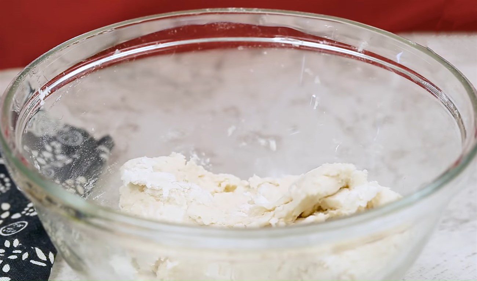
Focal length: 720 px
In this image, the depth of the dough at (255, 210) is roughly 0.37 meters.
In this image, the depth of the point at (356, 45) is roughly 0.42 meters.
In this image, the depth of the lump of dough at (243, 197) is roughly 0.41 meters.
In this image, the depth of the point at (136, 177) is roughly 0.39 meters.
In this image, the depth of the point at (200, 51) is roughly 0.45 meters.
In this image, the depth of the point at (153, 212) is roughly 0.37 meters.
